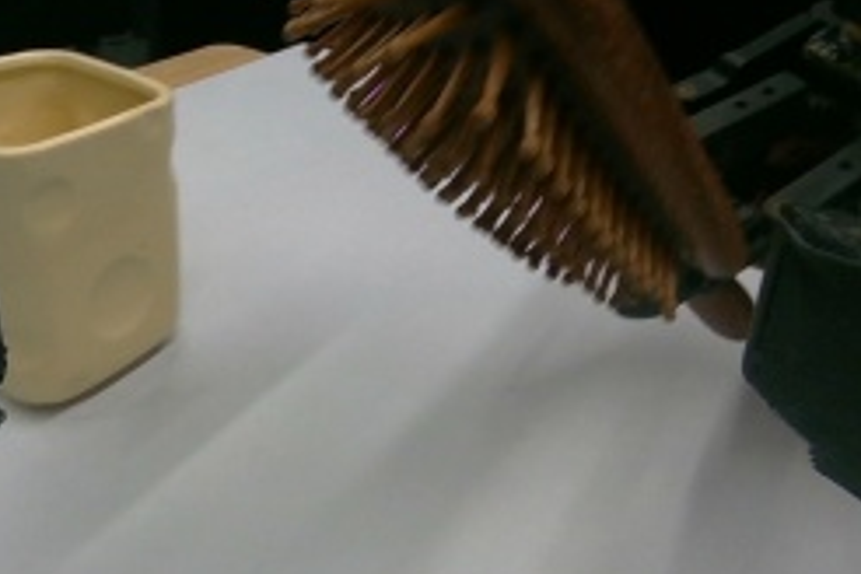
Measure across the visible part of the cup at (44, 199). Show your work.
Actual span ≈ 13.4 cm
Endpoints: (9, 56), (92, 389)
Apparent span = √((92 - 9)² + (389 - 56)²) = 343 px
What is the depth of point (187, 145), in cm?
50.1
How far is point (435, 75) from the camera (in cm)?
15.3
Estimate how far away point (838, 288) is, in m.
0.075
